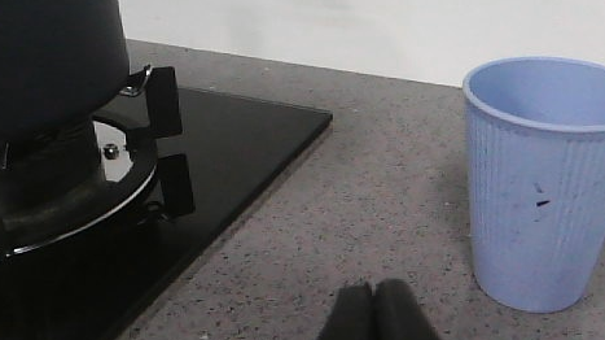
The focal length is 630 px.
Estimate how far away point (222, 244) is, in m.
0.36
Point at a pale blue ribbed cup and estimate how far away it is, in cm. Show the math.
Location: (533, 255)
Opposite edges: (556, 58), (570, 304)
Size in pixels = √((570 − 556)² + (304 − 58)²) = 246 px
Real size ≈ 12.1 cm
Distance from the camera = focal length × real size / size in pixels = 630 × 12.1 / 246 = 31.0 cm
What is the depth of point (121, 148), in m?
0.42
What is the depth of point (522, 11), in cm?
52.0
